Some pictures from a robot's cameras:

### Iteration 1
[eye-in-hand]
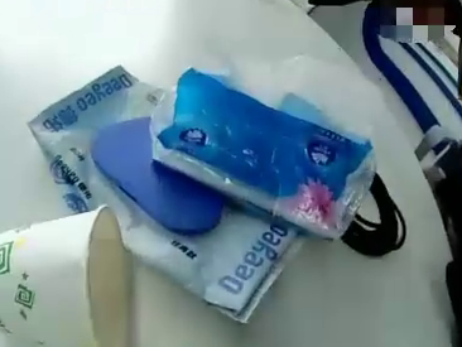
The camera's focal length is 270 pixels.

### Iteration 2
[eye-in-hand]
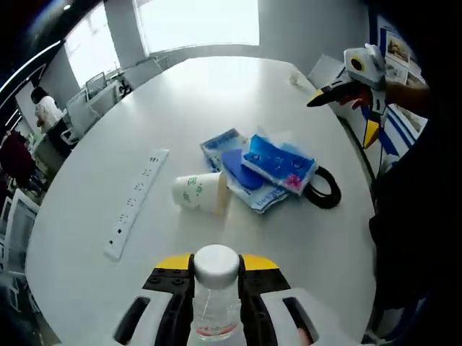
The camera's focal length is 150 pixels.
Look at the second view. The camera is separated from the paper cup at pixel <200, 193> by 24.8 cm.
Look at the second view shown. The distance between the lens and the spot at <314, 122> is 43.7 cm.
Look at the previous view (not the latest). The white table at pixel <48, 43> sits 30.1 cm from the camera.
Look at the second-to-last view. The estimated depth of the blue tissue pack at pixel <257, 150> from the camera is 16.9 cm.
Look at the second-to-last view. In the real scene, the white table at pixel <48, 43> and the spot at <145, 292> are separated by 38.2 cm, point to point.
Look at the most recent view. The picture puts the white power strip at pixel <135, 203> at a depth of 30.9 cm.
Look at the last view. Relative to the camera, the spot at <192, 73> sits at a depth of 83.8 cm.
